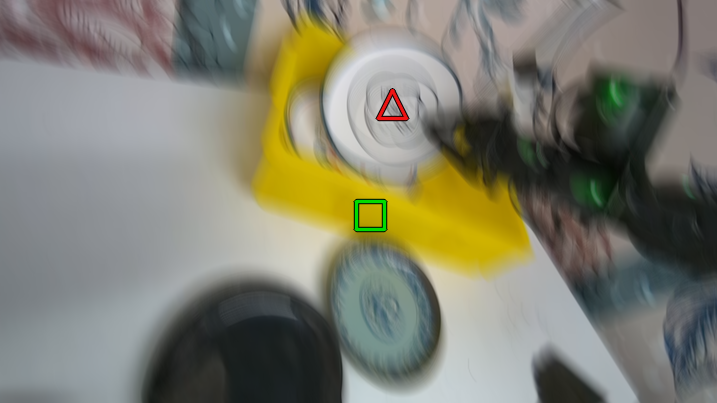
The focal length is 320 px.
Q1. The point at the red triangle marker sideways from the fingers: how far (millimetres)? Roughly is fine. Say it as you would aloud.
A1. right twenty-two millimetres

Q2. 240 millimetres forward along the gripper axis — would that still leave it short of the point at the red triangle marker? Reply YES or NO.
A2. YES

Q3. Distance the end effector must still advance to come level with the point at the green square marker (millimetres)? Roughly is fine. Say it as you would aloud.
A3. two hundred fifty-six millimetres

